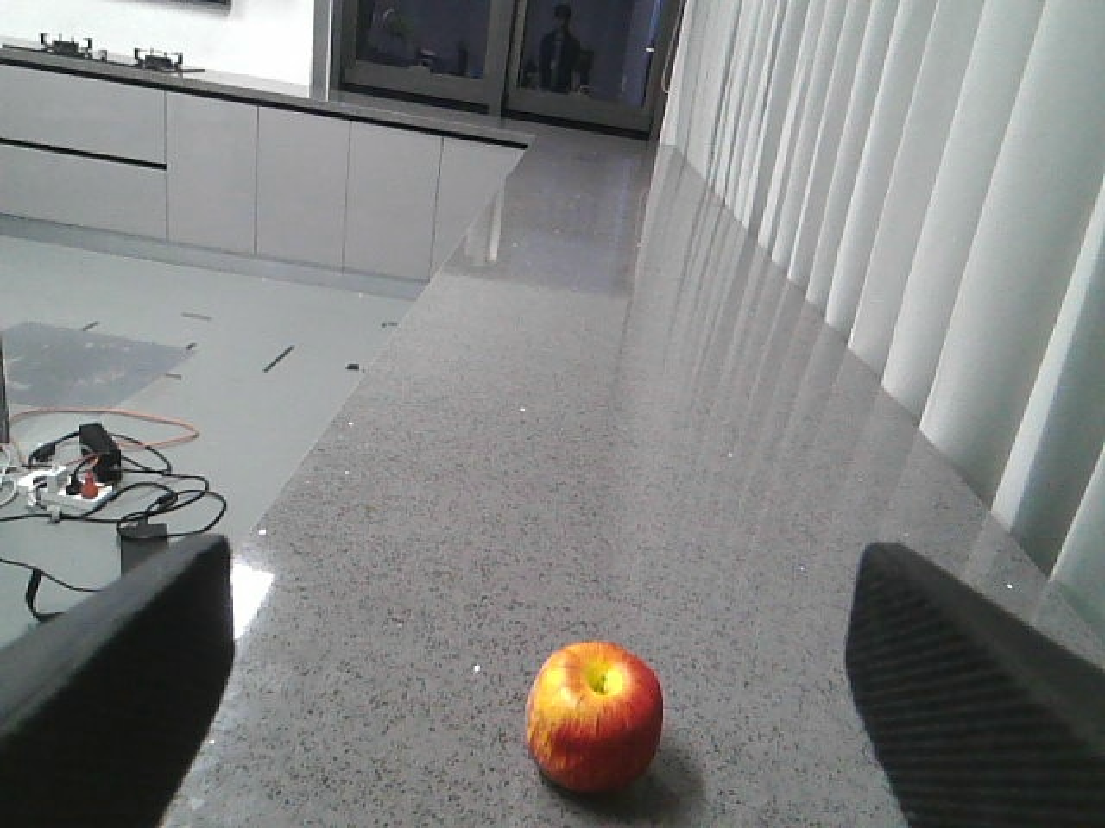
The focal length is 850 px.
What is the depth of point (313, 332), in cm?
339.6
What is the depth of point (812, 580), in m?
0.685
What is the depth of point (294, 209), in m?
3.874
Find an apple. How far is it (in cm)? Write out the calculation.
Location: (596, 715)
Edge pixels: (527, 717), (662, 717)
Size in the image = 662 - 527 = 135 px
True size ~ 6.9 cm
Distance from the camera = focal length * true size / size in the image = 850 * 6.9 / 135 = 43.4 cm
